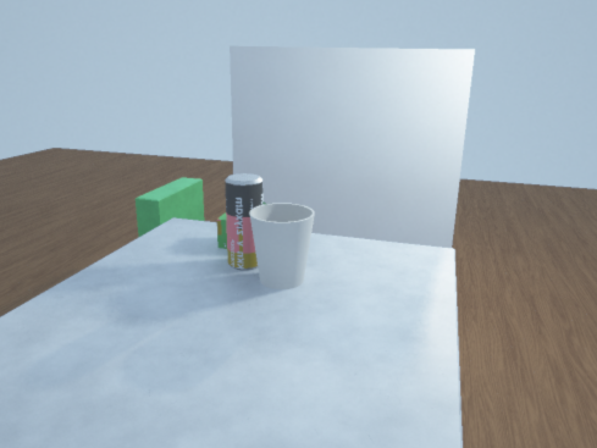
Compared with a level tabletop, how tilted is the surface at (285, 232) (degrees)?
82
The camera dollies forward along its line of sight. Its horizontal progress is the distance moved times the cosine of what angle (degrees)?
19
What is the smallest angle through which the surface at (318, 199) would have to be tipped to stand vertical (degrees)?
0
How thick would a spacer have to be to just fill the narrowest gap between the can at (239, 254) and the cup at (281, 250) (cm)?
0.7
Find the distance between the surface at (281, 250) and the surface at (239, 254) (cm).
9.5
